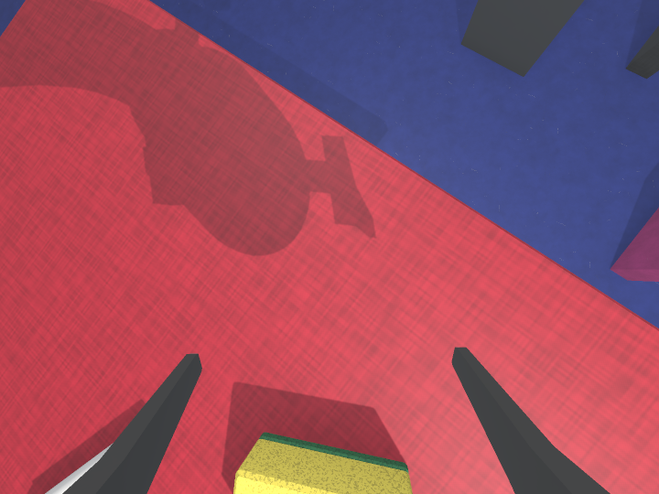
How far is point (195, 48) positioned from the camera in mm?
211

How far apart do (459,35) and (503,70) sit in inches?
9.90

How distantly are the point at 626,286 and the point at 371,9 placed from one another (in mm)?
1553

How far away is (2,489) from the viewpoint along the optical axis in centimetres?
20.3

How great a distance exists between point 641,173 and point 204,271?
1512mm

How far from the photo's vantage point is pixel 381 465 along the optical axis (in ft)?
0.51

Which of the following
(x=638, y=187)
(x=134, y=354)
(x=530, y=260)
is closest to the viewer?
(x=530, y=260)

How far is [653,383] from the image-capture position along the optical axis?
0.14 meters

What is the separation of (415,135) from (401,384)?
1.16 metres

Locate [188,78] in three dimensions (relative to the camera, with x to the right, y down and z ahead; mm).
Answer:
(-114, -136, 209)

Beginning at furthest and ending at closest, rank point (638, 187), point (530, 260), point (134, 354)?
1. point (638, 187)
2. point (134, 354)
3. point (530, 260)

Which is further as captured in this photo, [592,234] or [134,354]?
[592,234]

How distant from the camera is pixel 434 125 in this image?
1.11m

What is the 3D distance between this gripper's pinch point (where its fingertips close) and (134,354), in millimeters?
176

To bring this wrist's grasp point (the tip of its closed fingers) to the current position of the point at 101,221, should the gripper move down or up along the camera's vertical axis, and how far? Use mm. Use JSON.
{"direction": "up", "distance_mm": 64}

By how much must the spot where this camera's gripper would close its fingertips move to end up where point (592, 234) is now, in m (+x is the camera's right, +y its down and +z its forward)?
(0.994, -0.091, 0.879)

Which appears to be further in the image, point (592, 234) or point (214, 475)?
point (592, 234)

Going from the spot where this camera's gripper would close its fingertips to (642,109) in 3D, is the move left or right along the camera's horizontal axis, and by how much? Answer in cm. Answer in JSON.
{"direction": "right", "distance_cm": 119.6}

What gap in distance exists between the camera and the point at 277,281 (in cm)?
18.2

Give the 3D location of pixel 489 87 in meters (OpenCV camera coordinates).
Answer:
(0.669, -0.669, 1.091)

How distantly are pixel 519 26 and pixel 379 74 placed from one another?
0.51 m

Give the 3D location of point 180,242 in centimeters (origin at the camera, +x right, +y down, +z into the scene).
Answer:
(-11.3, -0.3, 19.7)

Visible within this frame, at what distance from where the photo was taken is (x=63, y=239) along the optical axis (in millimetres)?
215

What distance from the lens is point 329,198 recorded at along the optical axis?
0.597 feet

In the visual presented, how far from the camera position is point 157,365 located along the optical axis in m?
0.19

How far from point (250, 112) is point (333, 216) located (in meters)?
0.10

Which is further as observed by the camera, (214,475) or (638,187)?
(638,187)
